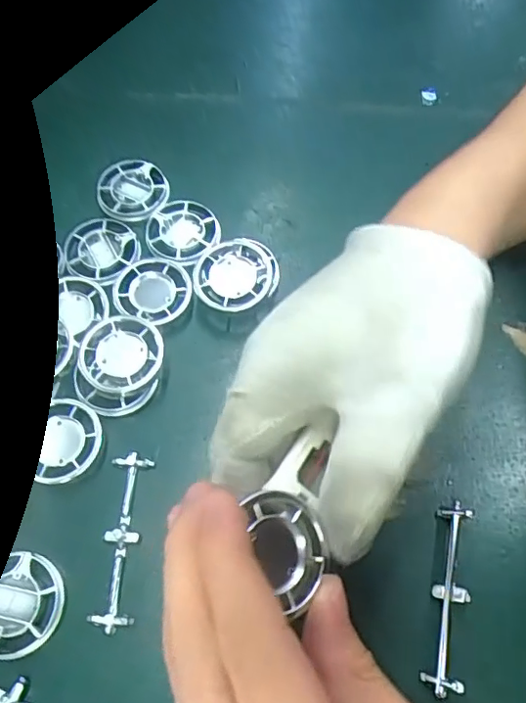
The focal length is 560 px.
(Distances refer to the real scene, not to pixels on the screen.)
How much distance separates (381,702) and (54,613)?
134 millimetres

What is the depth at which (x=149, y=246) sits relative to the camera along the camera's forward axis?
29.4 cm

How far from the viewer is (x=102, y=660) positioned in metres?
0.22

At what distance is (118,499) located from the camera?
24.7 centimetres

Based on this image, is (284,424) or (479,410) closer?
(284,424)

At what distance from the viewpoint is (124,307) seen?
281 millimetres

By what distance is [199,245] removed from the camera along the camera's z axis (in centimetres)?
29.2

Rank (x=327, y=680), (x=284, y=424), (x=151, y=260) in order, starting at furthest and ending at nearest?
(x=151, y=260) > (x=284, y=424) > (x=327, y=680)

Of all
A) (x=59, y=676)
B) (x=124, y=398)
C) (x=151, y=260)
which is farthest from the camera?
(x=151, y=260)

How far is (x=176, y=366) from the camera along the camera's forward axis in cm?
27.4

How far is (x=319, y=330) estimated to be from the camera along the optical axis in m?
0.19

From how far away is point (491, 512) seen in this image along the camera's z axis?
248mm

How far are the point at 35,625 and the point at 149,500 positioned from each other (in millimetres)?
64

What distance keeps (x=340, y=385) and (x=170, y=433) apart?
10.9 centimetres

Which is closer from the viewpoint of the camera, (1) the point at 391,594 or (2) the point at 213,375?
(1) the point at 391,594

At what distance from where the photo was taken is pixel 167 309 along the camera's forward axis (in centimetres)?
27.9

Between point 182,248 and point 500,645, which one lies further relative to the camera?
point 182,248

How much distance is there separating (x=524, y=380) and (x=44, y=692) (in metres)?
0.25

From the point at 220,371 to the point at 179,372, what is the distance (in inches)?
0.78

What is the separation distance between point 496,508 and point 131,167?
256 millimetres

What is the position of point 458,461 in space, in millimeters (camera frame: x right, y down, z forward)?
(89, 50, 256)

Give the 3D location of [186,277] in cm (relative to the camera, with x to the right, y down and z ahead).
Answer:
(-3.9, -3.7, 28.5)

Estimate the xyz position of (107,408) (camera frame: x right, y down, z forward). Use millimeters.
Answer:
(-72, 26, 259)
